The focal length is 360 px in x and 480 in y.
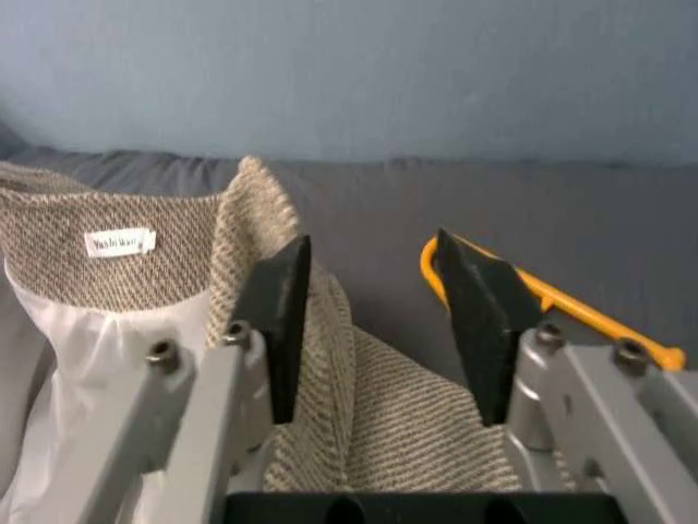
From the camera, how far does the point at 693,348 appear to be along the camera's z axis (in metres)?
0.267

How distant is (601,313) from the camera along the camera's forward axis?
0.971ft

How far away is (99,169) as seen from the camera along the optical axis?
0.824m

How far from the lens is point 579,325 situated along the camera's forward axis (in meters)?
0.294

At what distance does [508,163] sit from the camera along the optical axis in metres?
0.455
